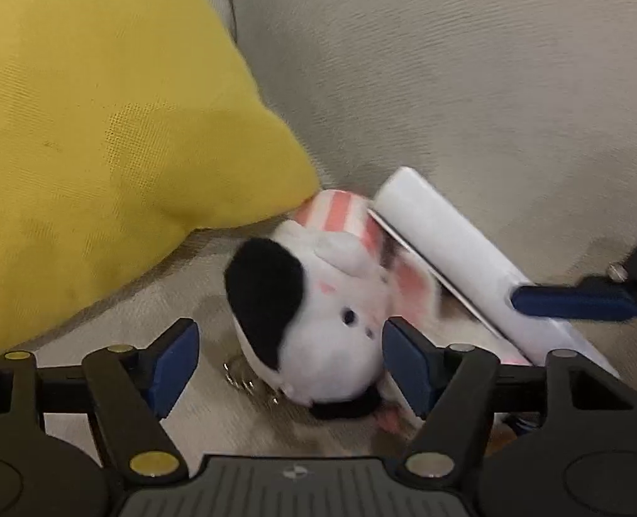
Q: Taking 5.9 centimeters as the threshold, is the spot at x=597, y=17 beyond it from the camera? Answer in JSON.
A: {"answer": true}
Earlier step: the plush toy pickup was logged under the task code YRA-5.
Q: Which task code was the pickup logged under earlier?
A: YRA-5
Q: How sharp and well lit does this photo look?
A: It is somewhat soft and grainy, with dim, uneven indoor light.
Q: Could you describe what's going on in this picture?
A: A small white and black plush toy with pink-and-white striped fabric lies on a pale, fabric-covered seat, next to a yellow cushion. A smooth white object with a rounded end leans beside it. The dark gripper's jaws, with blue pads, reach in from the bottom of the view on either side of the toy.
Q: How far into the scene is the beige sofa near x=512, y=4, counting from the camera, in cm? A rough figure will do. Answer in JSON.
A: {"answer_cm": 17}
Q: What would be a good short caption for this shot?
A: Gripper reaching for a plush toy
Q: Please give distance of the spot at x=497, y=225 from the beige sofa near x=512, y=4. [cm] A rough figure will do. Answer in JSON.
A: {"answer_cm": 10}
